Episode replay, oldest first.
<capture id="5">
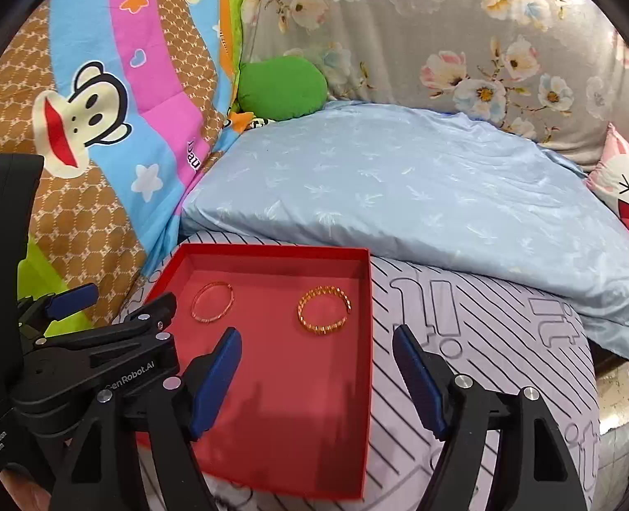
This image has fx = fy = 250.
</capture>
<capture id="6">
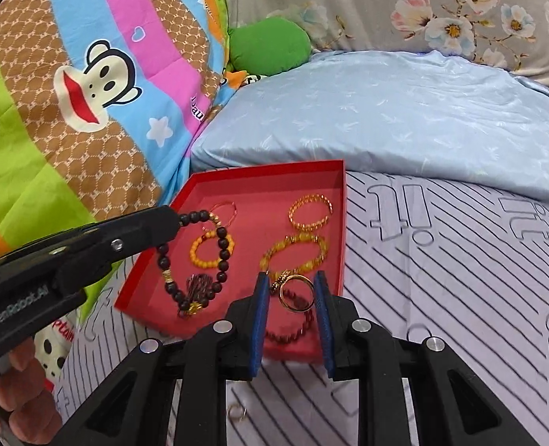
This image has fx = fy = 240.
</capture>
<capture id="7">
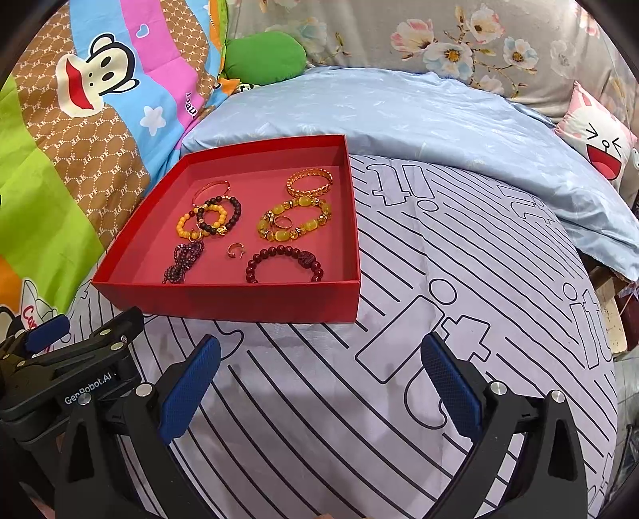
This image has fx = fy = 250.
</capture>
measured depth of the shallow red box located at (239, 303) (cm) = 16.0
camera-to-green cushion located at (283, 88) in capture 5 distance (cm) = 75.2
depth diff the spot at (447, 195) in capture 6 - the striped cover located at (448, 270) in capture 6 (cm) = 6.6
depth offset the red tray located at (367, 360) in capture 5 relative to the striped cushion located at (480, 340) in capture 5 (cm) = -3.5
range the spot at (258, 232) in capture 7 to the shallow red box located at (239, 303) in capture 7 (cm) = 10.7
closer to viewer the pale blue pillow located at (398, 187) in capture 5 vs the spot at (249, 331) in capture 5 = spot at (249, 331) in capture 5
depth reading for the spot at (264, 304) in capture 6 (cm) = 9.9
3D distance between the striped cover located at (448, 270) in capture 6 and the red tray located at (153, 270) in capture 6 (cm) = 35.5
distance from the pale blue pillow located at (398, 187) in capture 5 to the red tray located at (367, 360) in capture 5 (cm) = 30.9
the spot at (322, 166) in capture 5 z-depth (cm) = 47.2
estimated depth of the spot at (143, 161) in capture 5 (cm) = 32.6
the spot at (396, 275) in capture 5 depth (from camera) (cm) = 30.7
